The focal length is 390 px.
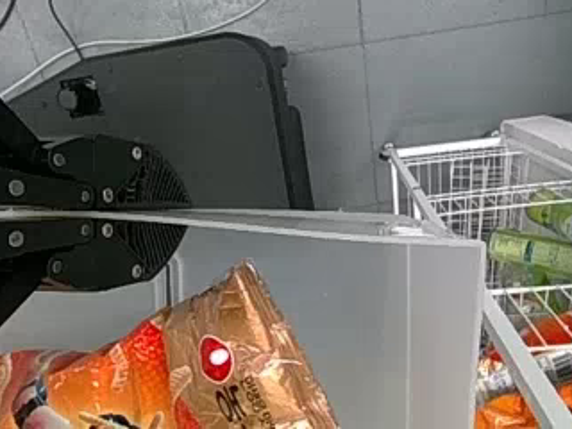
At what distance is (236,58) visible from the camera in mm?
632

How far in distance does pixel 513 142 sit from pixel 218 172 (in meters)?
0.64

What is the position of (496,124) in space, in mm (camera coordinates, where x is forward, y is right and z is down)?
(929, 521, -224)

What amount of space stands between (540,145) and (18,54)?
4.091 feet

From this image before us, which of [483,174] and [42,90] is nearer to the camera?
[42,90]

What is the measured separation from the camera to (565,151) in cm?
64.1

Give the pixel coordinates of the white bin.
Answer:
[445,340]

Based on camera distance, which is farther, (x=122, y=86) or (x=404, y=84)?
(x=404, y=84)

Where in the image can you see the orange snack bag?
[133, 367]

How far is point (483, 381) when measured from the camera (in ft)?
1.09

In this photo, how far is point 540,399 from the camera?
0.785 ft

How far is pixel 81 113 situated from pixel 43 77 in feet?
1.56

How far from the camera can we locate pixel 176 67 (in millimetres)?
651

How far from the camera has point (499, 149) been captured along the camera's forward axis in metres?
0.87

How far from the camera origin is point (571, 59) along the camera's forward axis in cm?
85.4

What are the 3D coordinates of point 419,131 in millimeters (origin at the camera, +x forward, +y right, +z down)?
(960, 337, -210)

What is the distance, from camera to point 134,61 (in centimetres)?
65.6

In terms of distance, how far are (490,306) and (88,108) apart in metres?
0.69

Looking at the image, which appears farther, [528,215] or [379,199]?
[379,199]
